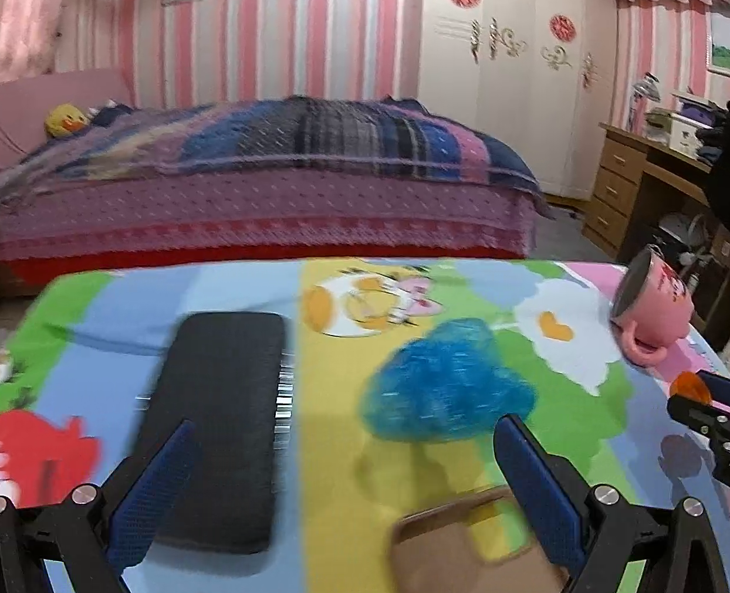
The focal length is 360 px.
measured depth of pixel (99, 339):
22.0 cm
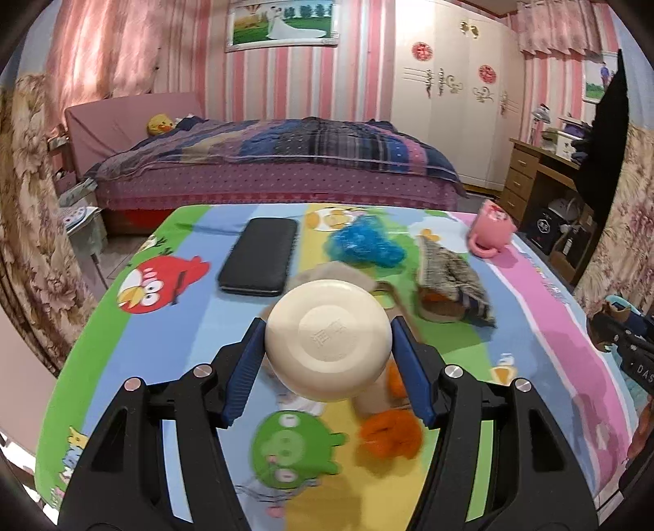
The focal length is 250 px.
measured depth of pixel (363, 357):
9.9 cm
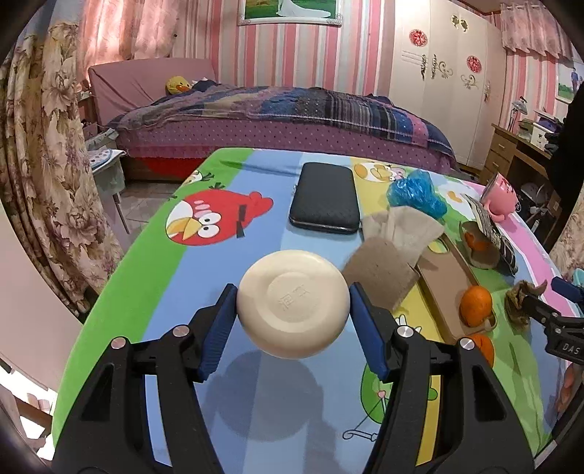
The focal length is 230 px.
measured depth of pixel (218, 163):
38.0 cm
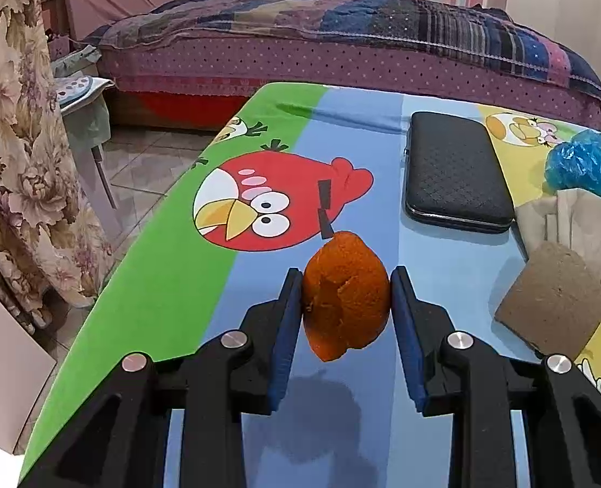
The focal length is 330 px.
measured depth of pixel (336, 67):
94.9 cm
